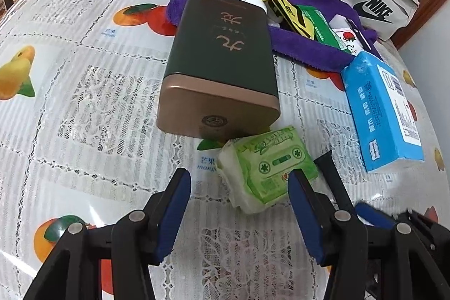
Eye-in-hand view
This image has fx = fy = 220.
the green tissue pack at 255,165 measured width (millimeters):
52
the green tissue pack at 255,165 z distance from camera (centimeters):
15
